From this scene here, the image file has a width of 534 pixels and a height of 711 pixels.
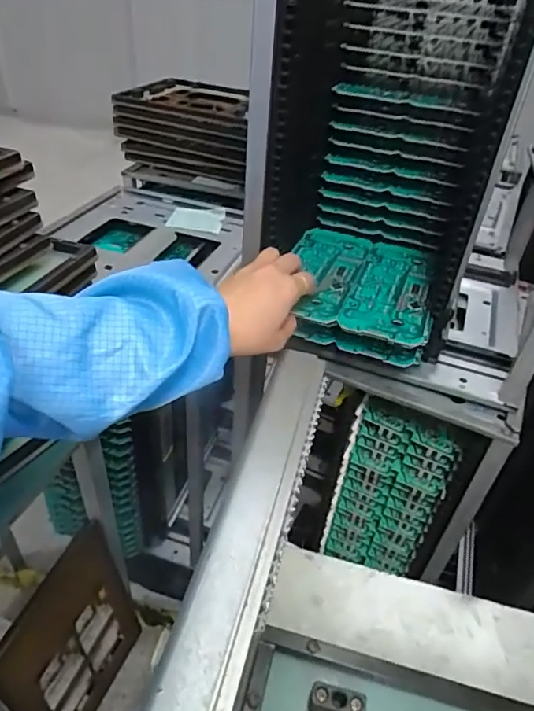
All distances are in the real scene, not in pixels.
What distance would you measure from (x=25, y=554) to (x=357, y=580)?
0.956m

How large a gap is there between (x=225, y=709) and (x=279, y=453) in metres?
0.183

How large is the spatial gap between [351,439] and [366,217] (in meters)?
0.287

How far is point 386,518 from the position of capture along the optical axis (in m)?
0.707

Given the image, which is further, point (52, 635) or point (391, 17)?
point (52, 635)

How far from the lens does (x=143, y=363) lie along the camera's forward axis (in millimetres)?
374

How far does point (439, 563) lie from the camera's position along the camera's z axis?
2.109 feet

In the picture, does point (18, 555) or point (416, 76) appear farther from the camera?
point (18, 555)

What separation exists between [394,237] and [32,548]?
1037 mm

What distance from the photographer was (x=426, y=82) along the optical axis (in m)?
0.576

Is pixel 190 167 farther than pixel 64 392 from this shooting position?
Yes

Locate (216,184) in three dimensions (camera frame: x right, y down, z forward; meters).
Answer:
(-0.099, -0.340, 1.023)

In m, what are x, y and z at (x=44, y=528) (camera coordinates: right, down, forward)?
(-0.511, 0.397, 1.182)

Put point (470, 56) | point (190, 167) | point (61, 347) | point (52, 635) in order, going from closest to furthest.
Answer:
point (61, 347)
point (470, 56)
point (52, 635)
point (190, 167)

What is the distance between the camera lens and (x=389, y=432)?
63.3cm

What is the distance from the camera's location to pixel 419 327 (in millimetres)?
509

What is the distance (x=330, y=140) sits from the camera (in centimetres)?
63.5

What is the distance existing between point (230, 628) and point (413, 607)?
0.213 metres

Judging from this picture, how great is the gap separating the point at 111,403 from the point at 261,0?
0.373 metres

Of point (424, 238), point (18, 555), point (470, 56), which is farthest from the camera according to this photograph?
point (18, 555)

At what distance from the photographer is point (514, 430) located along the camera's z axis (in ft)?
1.745

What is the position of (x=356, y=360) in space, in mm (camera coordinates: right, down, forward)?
(102, 6, 589)

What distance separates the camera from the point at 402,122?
23.60 inches
